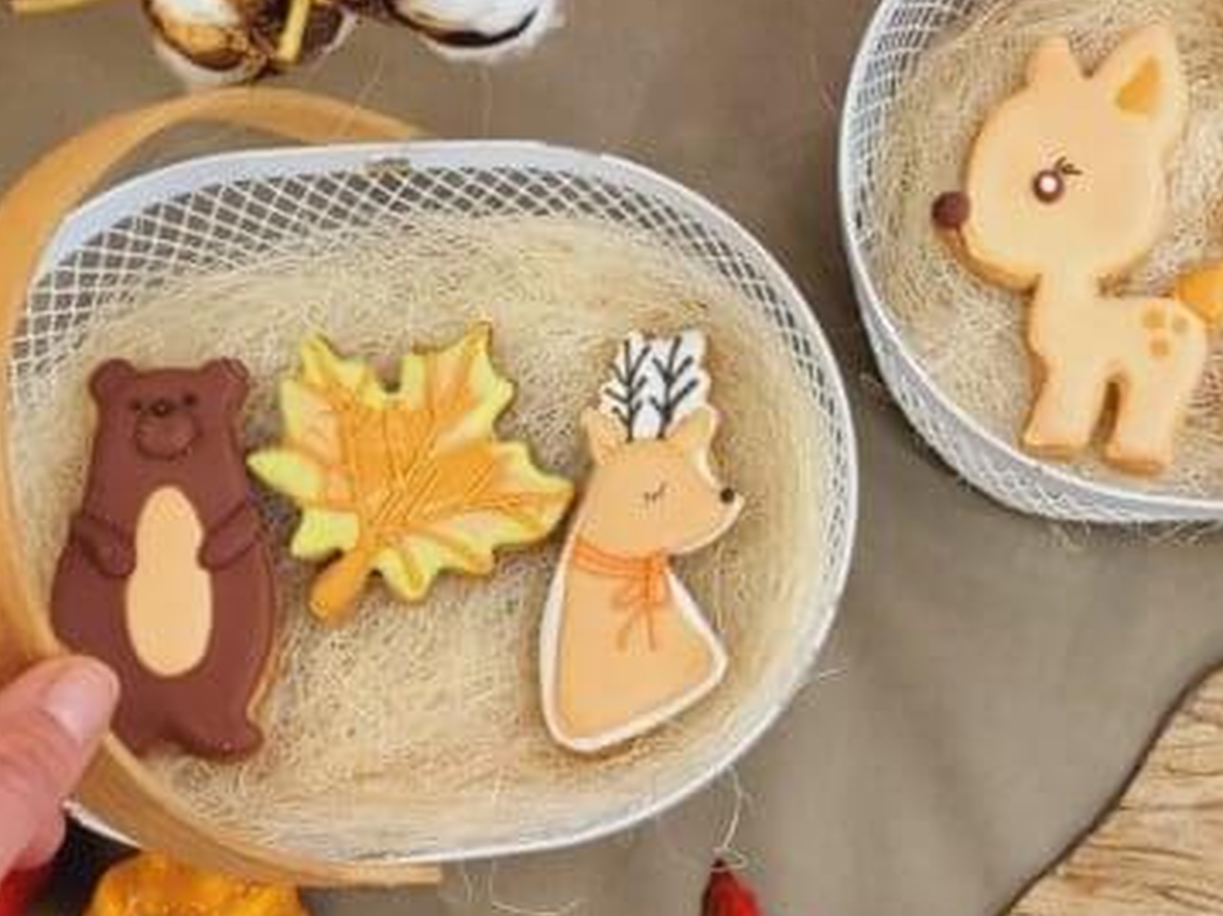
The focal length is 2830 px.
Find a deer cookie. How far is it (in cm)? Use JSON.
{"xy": [1088, 234], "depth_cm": 58.2}
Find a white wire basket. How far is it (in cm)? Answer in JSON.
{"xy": [353, 217], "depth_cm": 60.0}
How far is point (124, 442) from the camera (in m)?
0.58
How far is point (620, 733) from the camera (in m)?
0.56
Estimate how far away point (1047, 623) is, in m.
0.59
